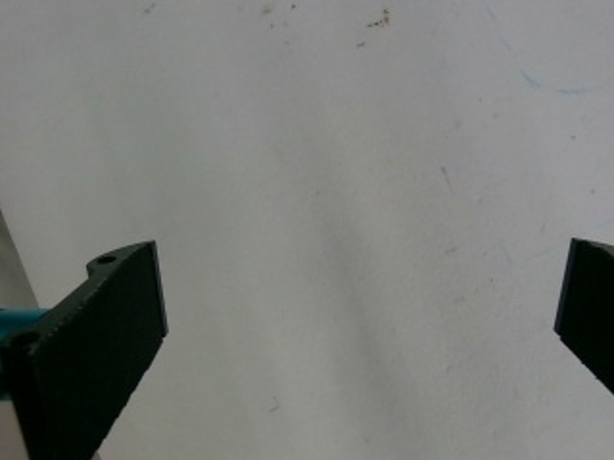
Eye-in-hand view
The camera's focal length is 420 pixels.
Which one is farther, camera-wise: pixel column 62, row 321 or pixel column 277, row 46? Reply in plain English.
I'd go with pixel column 277, row 46.
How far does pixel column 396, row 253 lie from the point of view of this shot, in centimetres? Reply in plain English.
Pixel column 396, row 253 sits about 23.1 centimeters away.
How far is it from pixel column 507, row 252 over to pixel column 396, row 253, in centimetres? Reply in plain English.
Straight line: 6.2 centimeters.
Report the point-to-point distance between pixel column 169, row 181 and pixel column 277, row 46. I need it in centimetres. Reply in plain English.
approx 9.8 centimeters
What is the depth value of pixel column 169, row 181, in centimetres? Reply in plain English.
Its depth is about 23.6 centimeters.
